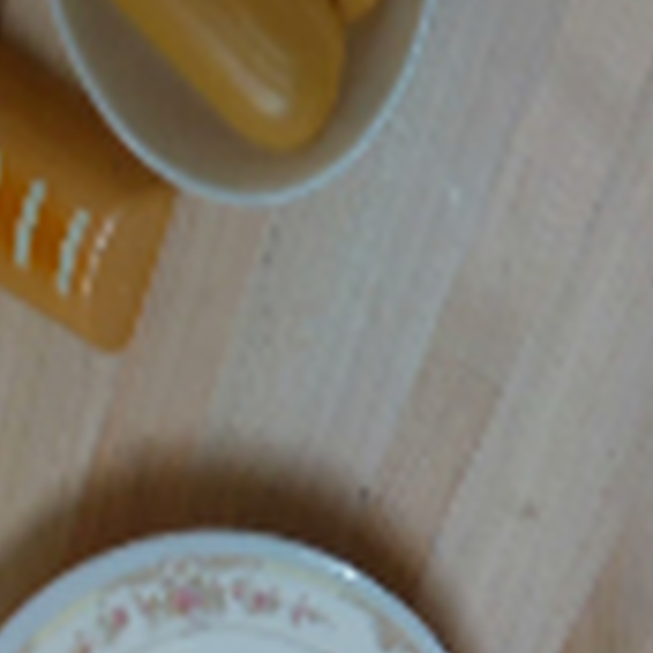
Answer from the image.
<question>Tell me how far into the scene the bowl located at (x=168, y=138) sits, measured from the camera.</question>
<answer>11.1 inches</answer>
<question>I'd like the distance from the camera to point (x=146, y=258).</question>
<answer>12.4 inches</answer>
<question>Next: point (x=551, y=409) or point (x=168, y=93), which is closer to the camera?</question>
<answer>point (x=168, y=93)</answer>
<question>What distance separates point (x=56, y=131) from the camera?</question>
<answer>11.7 inches</answer>
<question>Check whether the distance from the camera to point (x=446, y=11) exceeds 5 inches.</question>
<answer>yep</answer>
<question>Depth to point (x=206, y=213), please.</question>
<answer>12.8 inches</answer>
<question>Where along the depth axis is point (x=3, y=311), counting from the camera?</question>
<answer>13.4 inches</answer>
